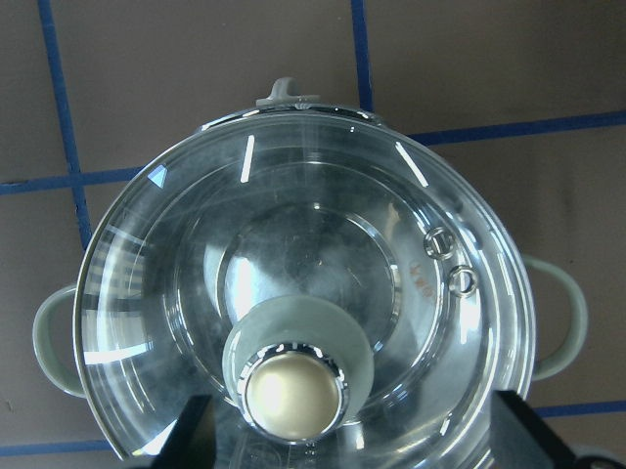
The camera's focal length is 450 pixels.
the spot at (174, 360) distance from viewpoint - 289 mm.
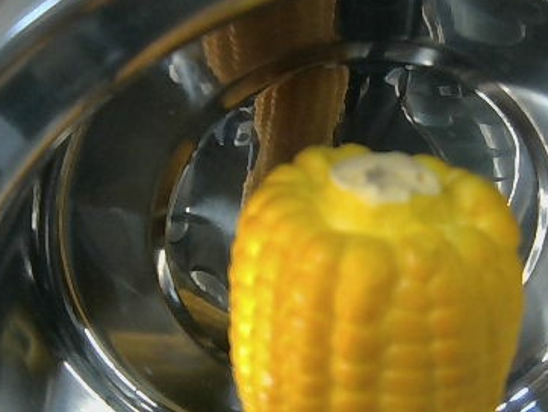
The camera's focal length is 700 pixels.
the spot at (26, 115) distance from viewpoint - 113 mm.
